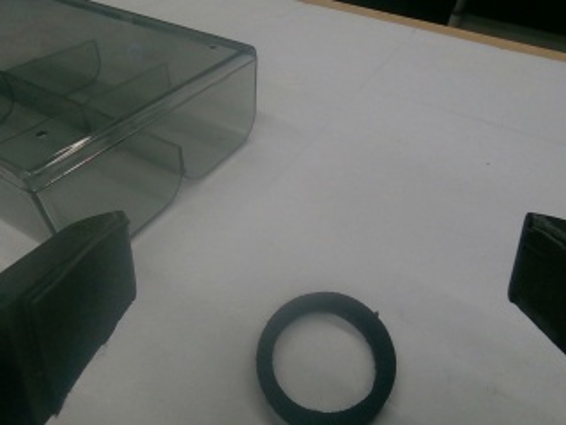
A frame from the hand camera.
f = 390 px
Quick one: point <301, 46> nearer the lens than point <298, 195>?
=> No
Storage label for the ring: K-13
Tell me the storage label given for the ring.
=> The storage label for the ring is K-13.
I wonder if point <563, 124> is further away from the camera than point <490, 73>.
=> No
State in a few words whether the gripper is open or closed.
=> The gripper is open
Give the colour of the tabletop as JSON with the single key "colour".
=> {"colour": "white"}
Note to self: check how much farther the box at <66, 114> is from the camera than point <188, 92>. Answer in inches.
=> 2 in
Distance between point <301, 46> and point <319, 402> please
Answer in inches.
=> 11 in
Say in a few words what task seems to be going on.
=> Picking up a small object from a table
